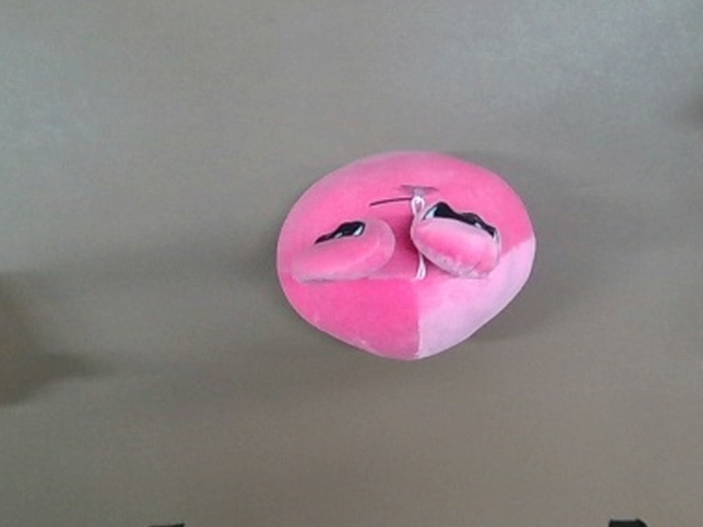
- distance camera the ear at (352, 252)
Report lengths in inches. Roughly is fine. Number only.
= 16
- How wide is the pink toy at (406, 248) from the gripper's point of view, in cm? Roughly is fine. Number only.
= 16
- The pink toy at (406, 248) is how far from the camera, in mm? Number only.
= 451
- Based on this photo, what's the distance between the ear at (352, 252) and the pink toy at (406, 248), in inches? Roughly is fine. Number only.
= 2
